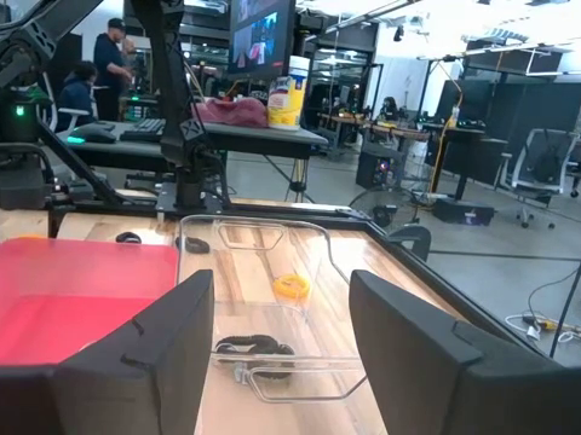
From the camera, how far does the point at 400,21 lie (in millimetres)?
5148

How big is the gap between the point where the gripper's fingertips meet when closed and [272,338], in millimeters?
310

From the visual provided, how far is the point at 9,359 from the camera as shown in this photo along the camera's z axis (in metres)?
0.320

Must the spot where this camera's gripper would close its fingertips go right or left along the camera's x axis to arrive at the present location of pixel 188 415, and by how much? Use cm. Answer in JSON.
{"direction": "left", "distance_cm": 1.9}

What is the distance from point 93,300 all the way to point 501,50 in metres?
5.581

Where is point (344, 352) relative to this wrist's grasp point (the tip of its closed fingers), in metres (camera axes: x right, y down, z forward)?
(0.058, 0.126, 0.317)

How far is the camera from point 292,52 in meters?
1.090

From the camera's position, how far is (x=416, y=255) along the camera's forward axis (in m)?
0.708

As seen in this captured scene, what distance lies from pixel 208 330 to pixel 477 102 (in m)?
5.040

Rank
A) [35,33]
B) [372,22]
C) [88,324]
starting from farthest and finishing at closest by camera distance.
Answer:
[372,22], [35,33], [88,324]

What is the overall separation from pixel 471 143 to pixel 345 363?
4224 millimetres

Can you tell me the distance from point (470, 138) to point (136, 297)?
4275 mm

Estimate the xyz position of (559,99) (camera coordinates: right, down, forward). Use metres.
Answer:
(2.676, -1.181, 4.202)

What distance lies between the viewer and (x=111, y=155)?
1.009m

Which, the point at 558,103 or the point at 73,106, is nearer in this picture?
the point at 73,106

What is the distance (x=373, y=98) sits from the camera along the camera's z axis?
5234mm

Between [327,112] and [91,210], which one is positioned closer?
[91,210]

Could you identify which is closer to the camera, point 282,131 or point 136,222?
point 136,222

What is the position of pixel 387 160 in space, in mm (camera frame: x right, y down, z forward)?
(1101, -660, 4640)

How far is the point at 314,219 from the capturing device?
82.4cm

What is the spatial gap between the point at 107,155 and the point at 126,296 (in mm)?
692

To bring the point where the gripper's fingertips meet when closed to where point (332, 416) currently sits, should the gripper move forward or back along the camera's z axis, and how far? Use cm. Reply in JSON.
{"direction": "forward", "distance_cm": 23.0}

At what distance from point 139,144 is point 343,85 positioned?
4684mm

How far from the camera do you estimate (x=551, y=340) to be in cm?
229.2

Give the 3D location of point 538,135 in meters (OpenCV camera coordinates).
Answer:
(2.467, -0.820, 4.191)

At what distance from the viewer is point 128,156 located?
1.020 m

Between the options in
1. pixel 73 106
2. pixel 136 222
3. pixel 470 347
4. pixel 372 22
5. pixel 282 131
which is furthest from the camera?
pixel 372 22
